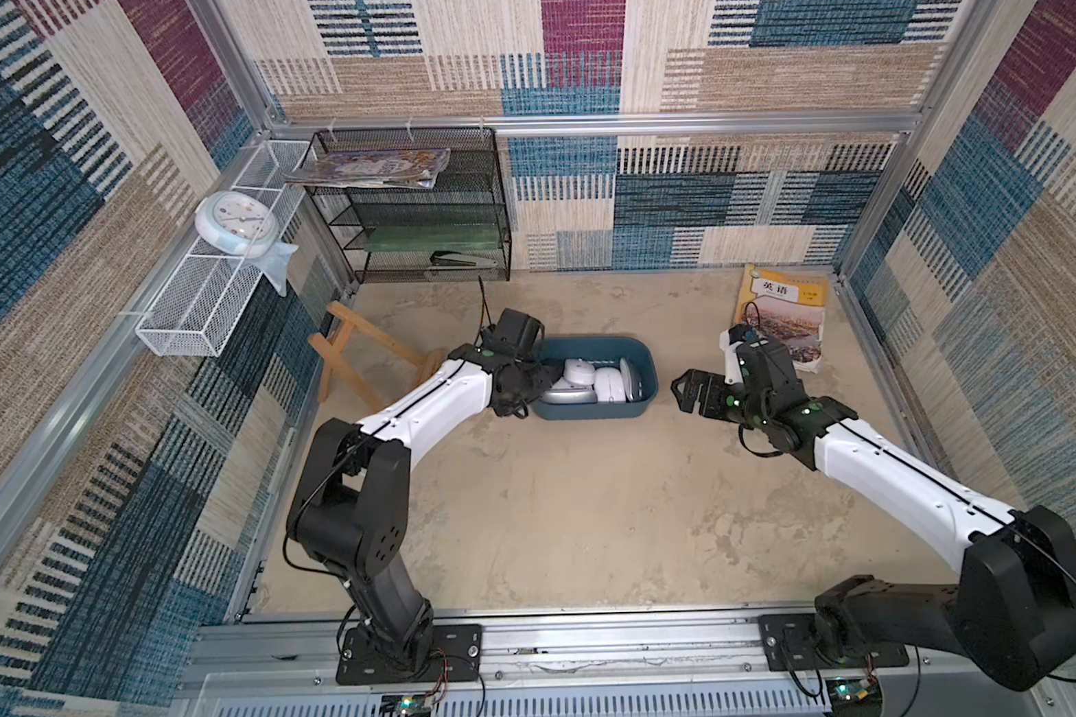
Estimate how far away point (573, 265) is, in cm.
125.3
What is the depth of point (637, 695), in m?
0.718
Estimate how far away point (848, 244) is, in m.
1.198
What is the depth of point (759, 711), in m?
0.709
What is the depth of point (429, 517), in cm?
87.8
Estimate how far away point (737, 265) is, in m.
1.255
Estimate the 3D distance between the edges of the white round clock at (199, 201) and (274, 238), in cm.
10.3
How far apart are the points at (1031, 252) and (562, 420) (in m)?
0.768
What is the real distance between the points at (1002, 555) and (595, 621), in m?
0.566
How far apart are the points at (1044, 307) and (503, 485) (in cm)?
87.1
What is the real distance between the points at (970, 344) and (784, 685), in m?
0.620
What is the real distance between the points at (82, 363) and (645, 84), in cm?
89.1
